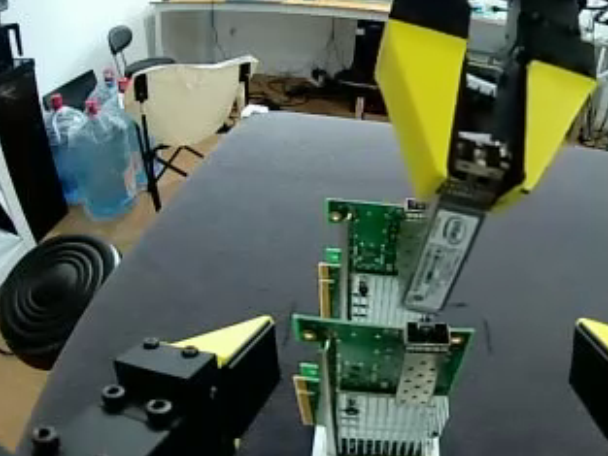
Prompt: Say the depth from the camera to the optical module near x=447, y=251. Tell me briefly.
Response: Estimated at 0.12 meters.

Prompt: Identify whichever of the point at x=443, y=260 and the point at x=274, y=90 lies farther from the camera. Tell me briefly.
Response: Probably the point at x=274, y=90.

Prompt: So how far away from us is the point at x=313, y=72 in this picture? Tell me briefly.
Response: Around 2.98 meters.

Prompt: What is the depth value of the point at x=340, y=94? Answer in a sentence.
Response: That's 2.94 meters.

